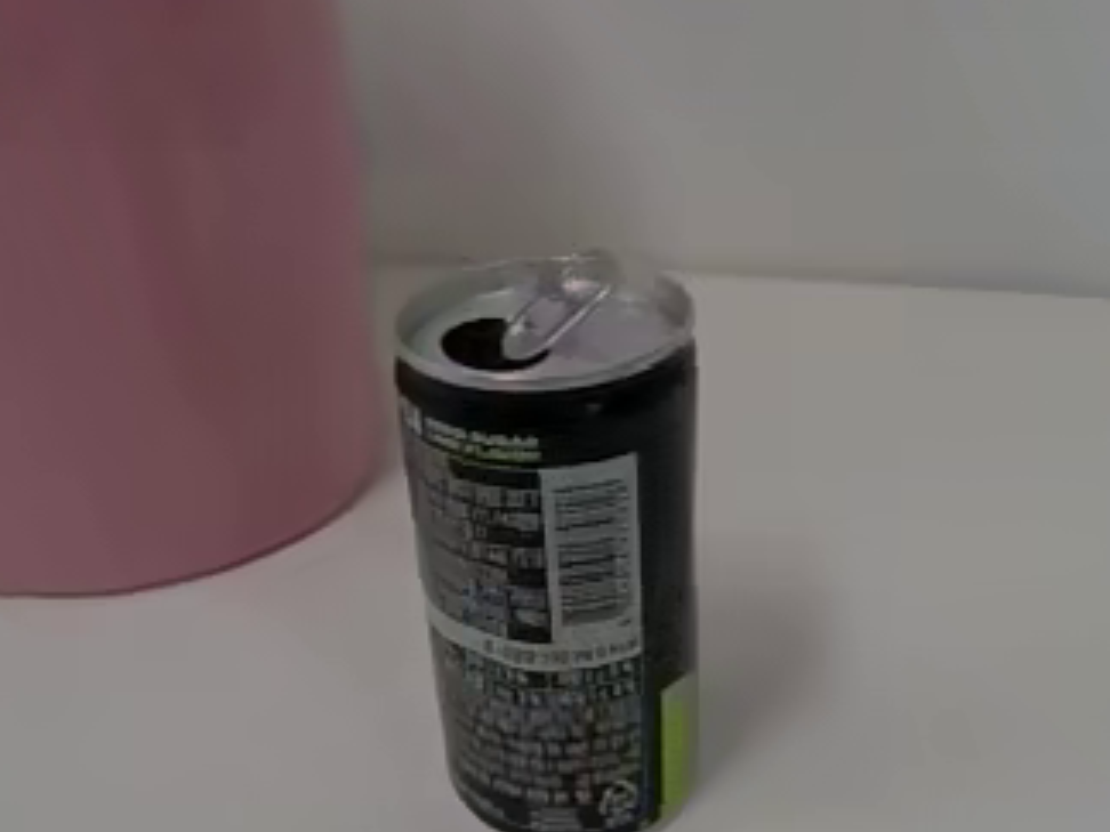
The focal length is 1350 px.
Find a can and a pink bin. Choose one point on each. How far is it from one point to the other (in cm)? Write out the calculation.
Can: at (553, 549), depth ≈ 22.6 cm
Pink bin: at (80, 35), depth ≈ 27.7 cm
Gap across the image ≈ 14.8 cm
Depth gap = 27.7 - 22.6 = 5.1 cm
Straight-line distance = √(gap across the image² + depth gap²) = √(14.8² + 5.1²) = 15.7 cm
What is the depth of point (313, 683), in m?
0.315
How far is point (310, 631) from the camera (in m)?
0.333
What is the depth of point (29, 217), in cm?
29.2
